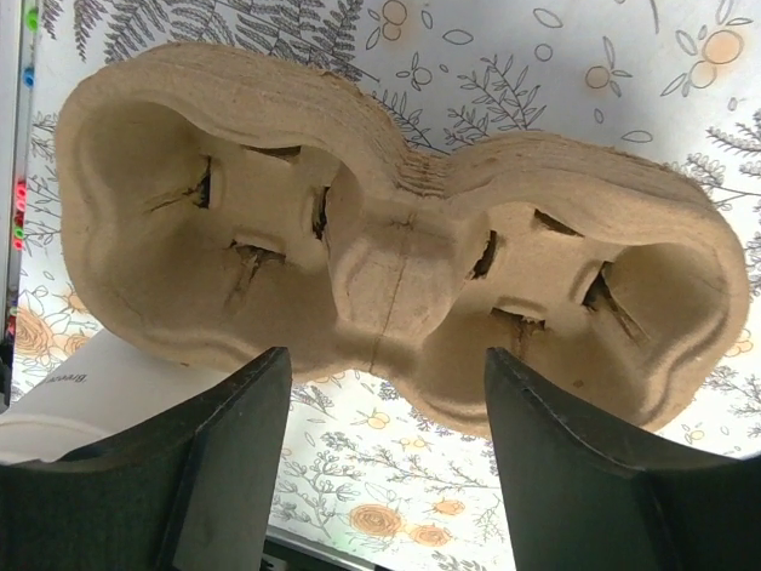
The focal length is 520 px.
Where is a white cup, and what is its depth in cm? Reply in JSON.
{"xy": [114, 386], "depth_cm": 18.4}
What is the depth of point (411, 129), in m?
0.210
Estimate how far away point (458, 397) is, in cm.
17.7
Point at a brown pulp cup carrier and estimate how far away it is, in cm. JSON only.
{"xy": [268, 230], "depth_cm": 19.9}
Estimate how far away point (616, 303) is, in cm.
18.7
